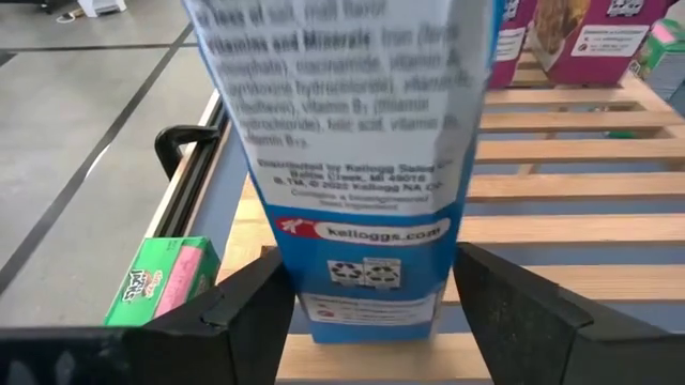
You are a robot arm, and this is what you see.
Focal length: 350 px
What lateral offset separates the blue cereal box seen at column 350, row 78 from the gripper's fingertips (mm)?
=> Left by 9mm.
How far apart are the jaw tips and the pink Raisin Bran box seen at column 589, row 32?
a) 94mm b) 44mm c) 437mm d) 202mm
=> d
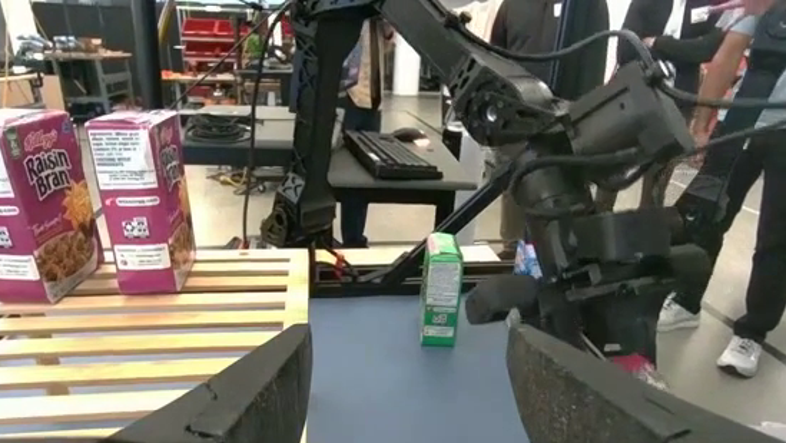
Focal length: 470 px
What lateral offset separates the pink Raisin Bran box seen at column 7, row 148 from the gripper's fingertips?
a) left by 228mm b) right by 228mm
=> a
How far apart are the jaw tips and the pink cereal box seen at column 133, row 138?
a) 259mm b) 148mm
=> a
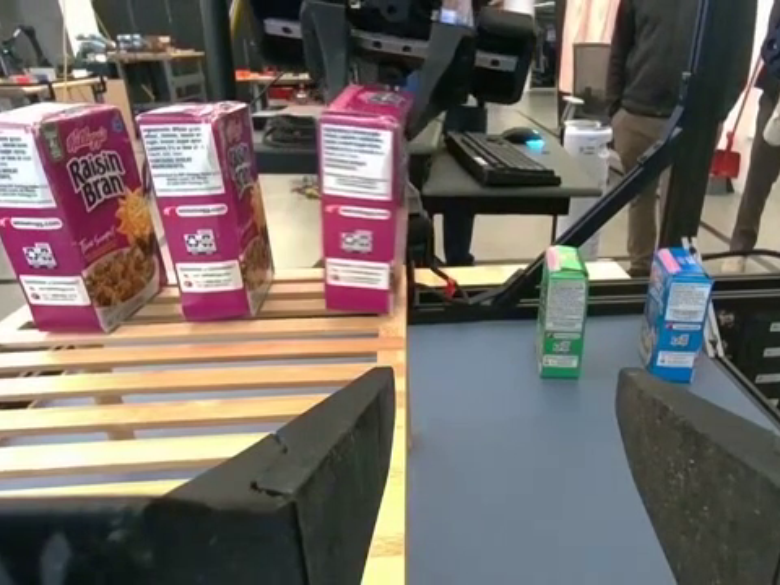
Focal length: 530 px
What lateral offset separates the pink cereal box seen at column 197, row 135 from the gripper's fingertips?
a) left by 149mm b) right by 149mm
=> a
How far apart are the jaw tips and the pink Raisin Bran box seen at column 49, row 148?
a) 286mm b) 168mm
=> a
